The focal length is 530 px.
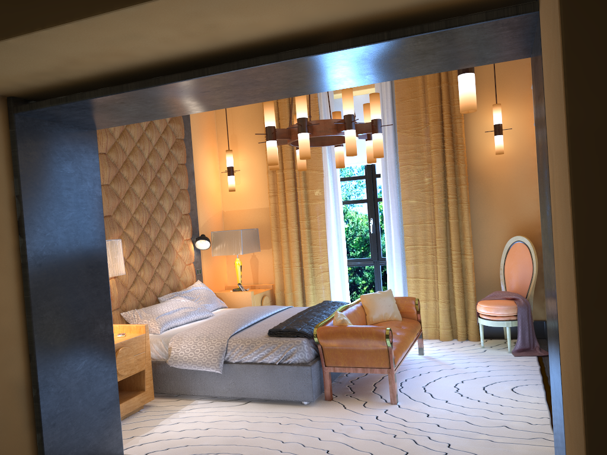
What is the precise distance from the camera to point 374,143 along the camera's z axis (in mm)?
4359

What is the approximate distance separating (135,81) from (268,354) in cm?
244

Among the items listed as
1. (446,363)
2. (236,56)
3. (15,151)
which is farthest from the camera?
(446,363)

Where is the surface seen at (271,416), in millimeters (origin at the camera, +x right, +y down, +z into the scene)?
(-240, 1346, 3979)

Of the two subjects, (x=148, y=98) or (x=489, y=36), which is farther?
(x=148, y=98)

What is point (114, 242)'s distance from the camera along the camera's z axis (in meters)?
4.26

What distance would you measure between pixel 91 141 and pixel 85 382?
4.64ft

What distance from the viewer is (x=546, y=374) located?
4.53 meters

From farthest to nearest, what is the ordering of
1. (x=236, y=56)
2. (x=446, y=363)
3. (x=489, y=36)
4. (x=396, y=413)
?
(x=446, y=363)
(x=396, y=413)
(x=236, y=56)
(x=489, y=36)

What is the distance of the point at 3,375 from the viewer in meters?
2.57

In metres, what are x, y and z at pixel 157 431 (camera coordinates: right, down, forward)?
(-1.07, 1.41, 3.84)

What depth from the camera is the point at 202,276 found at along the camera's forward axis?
21.1 ft

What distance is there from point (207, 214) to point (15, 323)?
415cm

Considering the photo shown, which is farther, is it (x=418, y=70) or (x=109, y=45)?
(x=418, y=70)

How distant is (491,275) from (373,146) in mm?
2474

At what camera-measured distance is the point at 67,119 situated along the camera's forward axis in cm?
287

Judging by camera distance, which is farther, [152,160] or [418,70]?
[152,160]

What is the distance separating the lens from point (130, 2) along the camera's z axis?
1.72 meters

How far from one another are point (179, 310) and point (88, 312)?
86.1 inches

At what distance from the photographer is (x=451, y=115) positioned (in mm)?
5841

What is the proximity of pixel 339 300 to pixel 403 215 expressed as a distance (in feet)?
4.25

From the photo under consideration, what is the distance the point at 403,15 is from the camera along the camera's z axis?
1.97 m

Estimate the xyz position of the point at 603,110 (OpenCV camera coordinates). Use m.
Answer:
(0.72, -0.31, 1.26)
